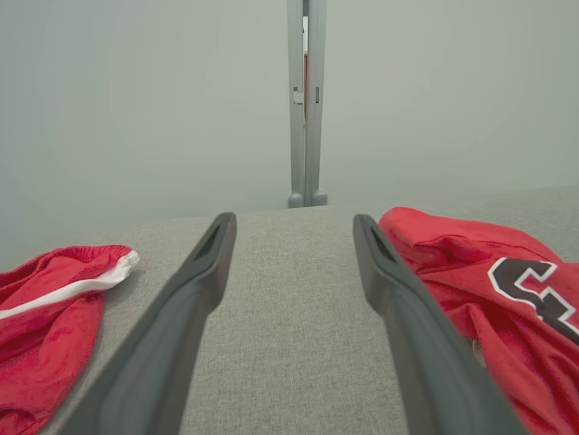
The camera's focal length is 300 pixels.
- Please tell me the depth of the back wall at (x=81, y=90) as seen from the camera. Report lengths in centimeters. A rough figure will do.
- I'd estimate 56 cm.
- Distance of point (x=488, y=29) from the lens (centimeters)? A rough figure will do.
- The depth is 65 cm.
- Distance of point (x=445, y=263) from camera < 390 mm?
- Yes.
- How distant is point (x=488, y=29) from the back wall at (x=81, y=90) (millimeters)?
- Around 890 mm, point to point.
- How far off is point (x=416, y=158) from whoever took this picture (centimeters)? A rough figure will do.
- 78 cm from the camera.
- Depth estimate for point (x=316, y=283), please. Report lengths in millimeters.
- Maybe 289 mm.
